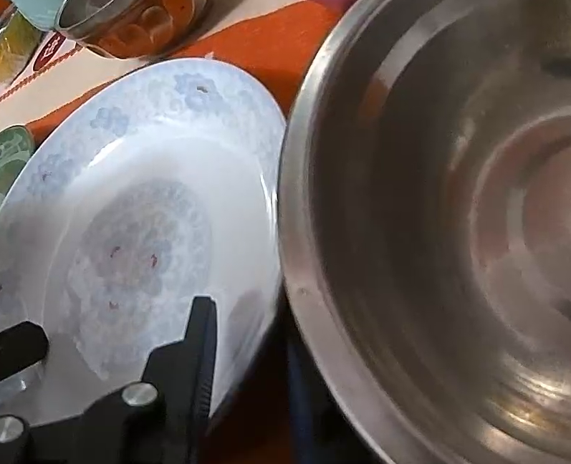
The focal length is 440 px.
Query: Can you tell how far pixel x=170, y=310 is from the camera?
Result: That's 5.9 in.
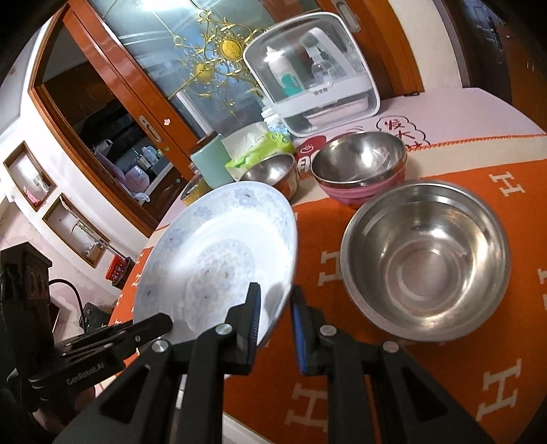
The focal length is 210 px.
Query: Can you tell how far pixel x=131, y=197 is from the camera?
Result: That's 44.5 in.
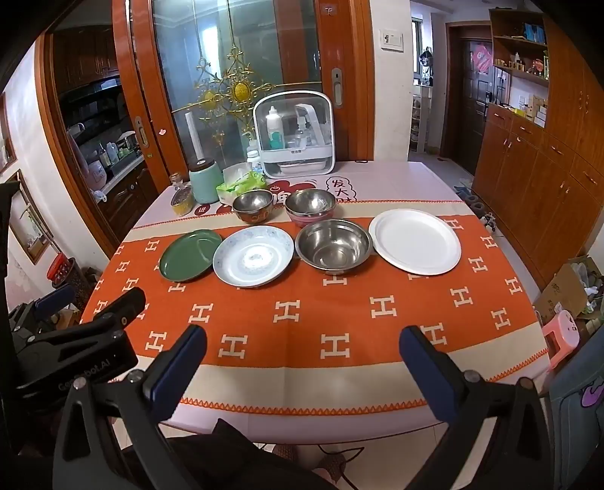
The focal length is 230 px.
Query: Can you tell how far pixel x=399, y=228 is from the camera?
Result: That's 20.9 in.
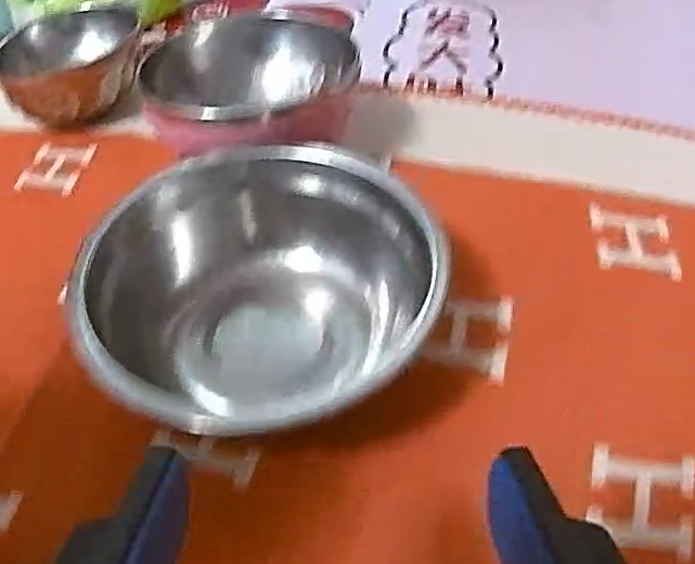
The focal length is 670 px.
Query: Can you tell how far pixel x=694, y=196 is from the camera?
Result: That's 13.9 in.
